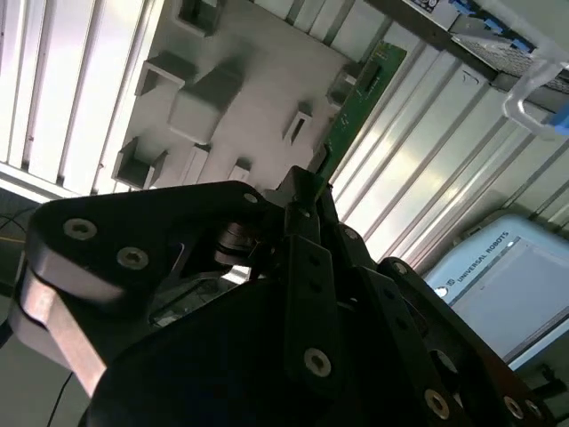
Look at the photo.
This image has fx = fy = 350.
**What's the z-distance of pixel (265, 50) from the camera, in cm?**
32.6 cm

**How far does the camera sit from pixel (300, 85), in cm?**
34.1 cm

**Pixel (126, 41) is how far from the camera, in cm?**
33.1 cm

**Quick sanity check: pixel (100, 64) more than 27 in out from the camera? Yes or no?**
no

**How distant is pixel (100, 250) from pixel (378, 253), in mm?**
420 mm

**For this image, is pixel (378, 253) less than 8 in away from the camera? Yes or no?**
no

